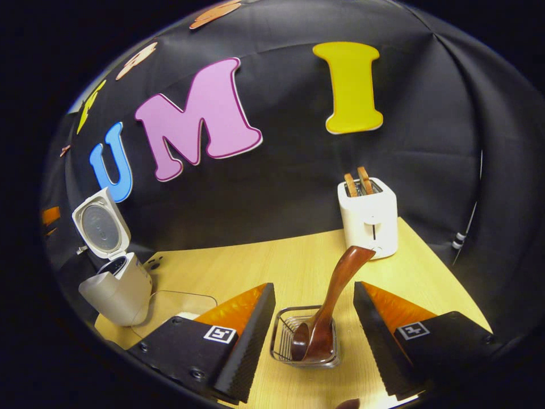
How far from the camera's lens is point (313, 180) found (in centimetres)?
48.6

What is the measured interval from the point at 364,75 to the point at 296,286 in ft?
1.944

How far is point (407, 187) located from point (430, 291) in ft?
1.154

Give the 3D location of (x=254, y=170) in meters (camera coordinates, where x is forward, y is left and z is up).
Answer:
(0.474, 0.051, 0.103)

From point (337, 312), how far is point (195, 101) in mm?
607

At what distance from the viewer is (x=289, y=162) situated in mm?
457

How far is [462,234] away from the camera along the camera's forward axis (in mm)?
352

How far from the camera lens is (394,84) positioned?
28.0cm

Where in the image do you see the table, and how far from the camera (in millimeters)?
(260, 267), 494 millimeters

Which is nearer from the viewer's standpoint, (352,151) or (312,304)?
(312,304)

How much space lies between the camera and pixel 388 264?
1.064 feet

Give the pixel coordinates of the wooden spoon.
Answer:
(328, 309)

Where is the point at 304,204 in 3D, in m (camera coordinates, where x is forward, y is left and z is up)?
(0.534, -0.093, 0.001)

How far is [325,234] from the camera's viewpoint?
0.564 meters

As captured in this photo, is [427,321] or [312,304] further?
[312,304]

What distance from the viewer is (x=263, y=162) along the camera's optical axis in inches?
18.08

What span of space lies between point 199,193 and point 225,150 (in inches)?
7.07

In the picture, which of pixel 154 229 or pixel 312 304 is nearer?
pixel 312 304

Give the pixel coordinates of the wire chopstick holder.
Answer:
(283, 341)

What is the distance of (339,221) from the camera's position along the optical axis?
554 mm
